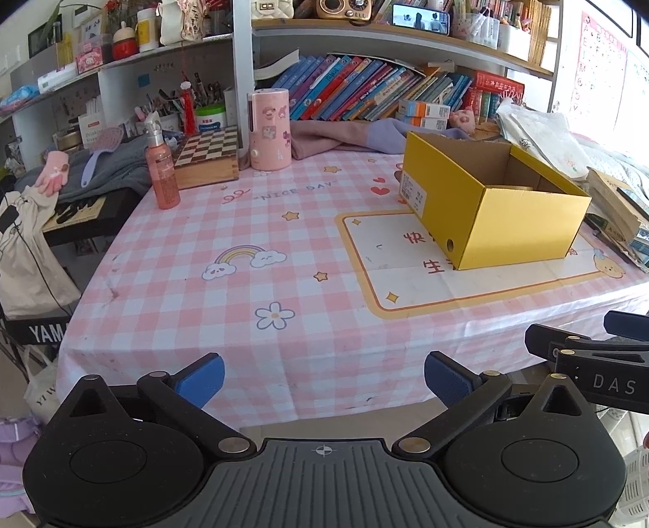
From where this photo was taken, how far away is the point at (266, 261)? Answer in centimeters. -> roughly 38.1 centimeters
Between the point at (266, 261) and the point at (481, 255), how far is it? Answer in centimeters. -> roughly 27.6 centimeters
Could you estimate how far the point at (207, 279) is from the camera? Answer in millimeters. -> roughly 353 millimeters
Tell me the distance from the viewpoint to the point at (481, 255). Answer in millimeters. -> roughly 363 millimeters
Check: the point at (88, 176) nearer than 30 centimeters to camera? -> no
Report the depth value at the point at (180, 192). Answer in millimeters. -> roughly 543 millimeters
